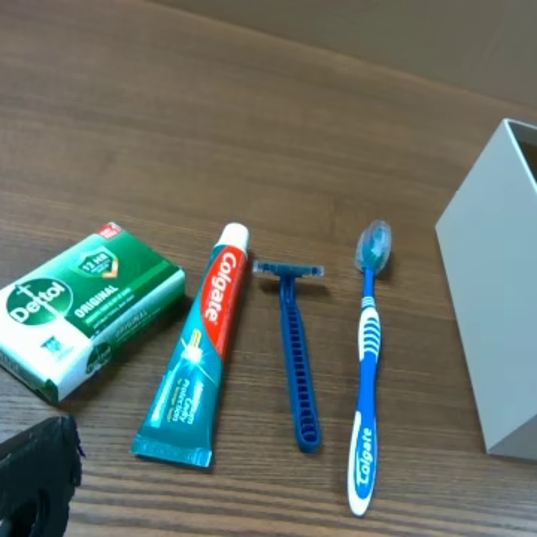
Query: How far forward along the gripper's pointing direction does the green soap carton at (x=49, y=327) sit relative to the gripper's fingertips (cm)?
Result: Approximately 10.9 cm
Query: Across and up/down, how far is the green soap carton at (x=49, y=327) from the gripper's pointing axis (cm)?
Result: Left by 11.7 cm, down by 4.5 cm
